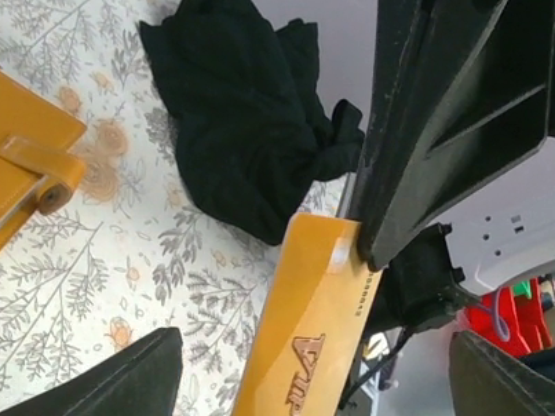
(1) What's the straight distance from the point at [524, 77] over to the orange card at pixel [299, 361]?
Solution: 11.0 centimetres
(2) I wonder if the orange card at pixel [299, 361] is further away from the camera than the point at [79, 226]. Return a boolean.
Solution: false
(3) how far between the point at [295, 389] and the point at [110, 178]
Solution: 31.1 centimetres
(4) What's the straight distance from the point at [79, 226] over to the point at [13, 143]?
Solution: 7.5 centimetres
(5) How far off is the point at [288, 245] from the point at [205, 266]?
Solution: 33.2 centimetres
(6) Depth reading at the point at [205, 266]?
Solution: 48.5 centimetres
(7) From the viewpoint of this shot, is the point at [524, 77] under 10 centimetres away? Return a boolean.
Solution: false
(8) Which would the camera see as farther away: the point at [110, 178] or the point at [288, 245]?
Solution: the point at [110, 178]
